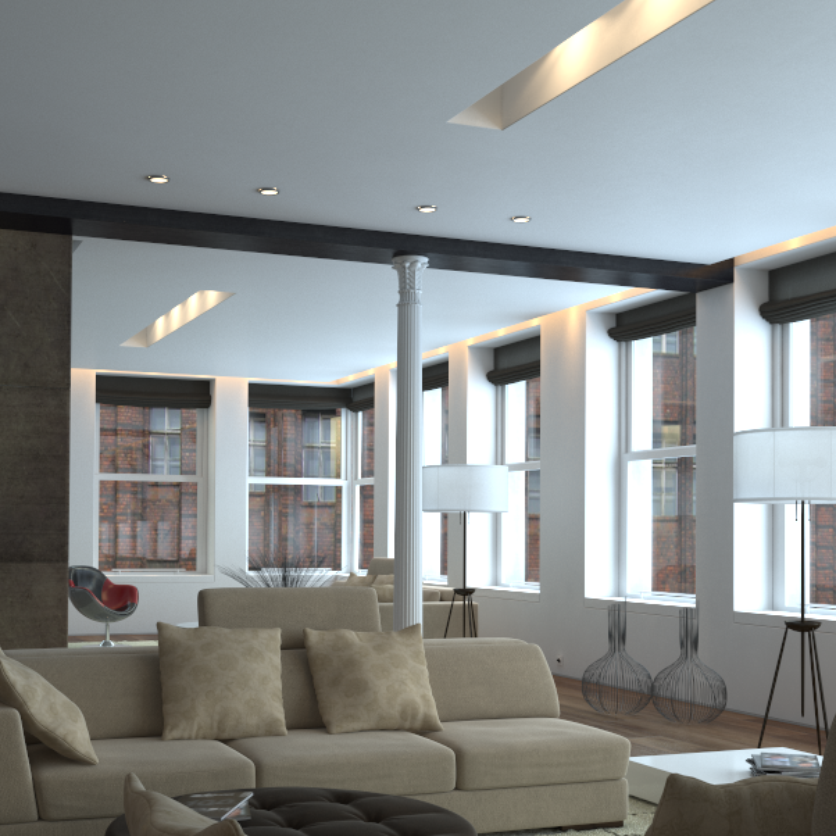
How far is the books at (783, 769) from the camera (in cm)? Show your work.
Endpoints: (746, 761), (819, 771)
True size ≈ 30.0 cm
Size in the image = sqrt((819 - 746)^2 + (771 - 761)^2) = 74 px
Focal length ≈ 1230 px
Distance from the camera = focal length * true size / size in the image = 1230 * 30.0 / 74 = 498.6 cm
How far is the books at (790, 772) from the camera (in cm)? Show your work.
Endpoints: (751, 772), (819, 772)
True size ≈ 27.6 cm
Size in the image = 819 - 751 = 68 px
Distance from the camera = focal length * true size / size in the image = 1230 * 27.6 / 68 = 499.2 cm
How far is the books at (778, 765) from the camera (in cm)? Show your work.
Endpoints: (746, 761), (819, 763)
True size ≈ 29.7 cm
Size in the image = sqrt((819 - 746)^2 + (763 - 761)^2) = 73 px
Distance from the camera = focal length * true size / size in the image = 1230 * 29.7 / 73 = 500.4 cm
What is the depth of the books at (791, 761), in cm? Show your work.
Endpoints: (753, 758), (819, 756)
True size ≈ 26.7 cm
Size in the image = sqrt((819 - 753)^2 + (758 - 756)^2) = 66 px
Distance from the camera = focal length * true size / size in the image = 1230 * 26.7 / 66 = 497.6 cm
